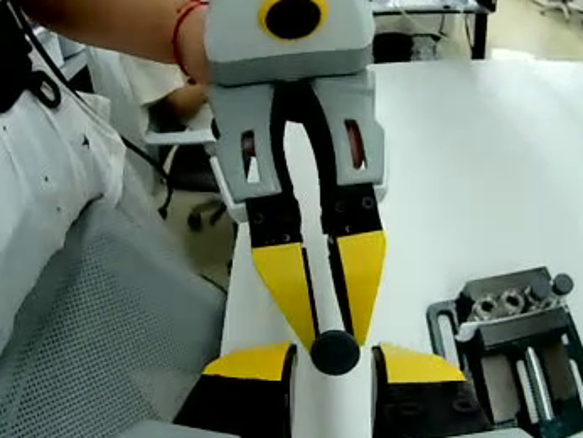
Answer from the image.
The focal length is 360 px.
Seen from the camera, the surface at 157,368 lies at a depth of 0.267 m.
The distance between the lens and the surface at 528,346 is 0.219 m.
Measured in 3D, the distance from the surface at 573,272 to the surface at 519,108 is 0.316 m.
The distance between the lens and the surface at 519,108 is 0.472 m.
